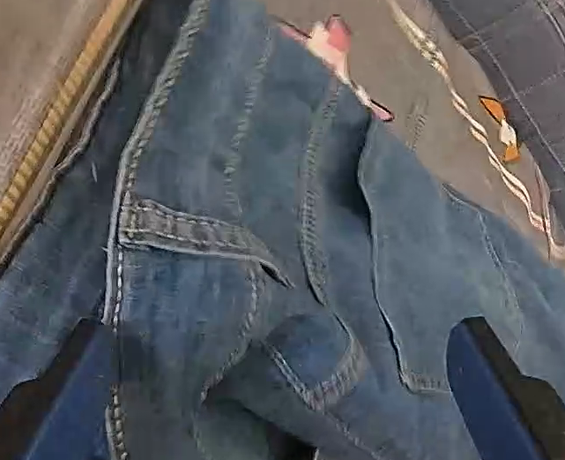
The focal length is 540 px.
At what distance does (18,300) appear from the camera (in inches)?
6.09

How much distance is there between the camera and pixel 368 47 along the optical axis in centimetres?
32.2

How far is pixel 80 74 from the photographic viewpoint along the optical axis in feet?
0.594

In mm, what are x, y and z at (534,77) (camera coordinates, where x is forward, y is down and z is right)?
(437, -133, 227)

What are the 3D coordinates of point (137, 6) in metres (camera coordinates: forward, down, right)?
(0.200, -0.089, -0.059)

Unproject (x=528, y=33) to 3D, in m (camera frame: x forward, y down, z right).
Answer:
(0.406, -0.163, 0.209)

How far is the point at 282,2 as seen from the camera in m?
0.270

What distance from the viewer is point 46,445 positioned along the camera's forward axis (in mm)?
76

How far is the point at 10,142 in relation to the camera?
0.158 meters

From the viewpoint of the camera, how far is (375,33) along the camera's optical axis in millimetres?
333

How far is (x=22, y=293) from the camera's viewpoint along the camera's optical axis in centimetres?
15.6

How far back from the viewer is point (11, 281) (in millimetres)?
155
